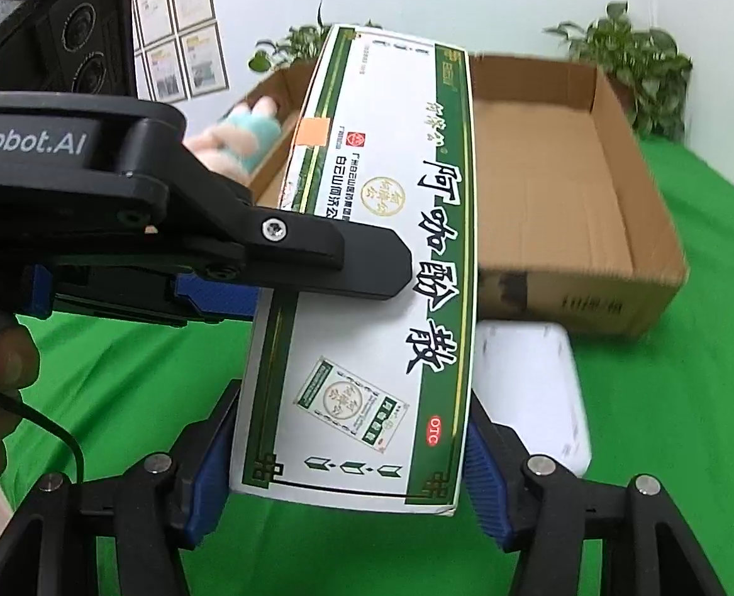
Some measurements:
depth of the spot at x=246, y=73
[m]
1.363 m
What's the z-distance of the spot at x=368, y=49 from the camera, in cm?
13.5 cm
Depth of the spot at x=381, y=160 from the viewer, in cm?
11.7 cm
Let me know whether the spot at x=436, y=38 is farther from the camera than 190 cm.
No
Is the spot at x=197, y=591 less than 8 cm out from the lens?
No
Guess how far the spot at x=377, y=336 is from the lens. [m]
0.104 m
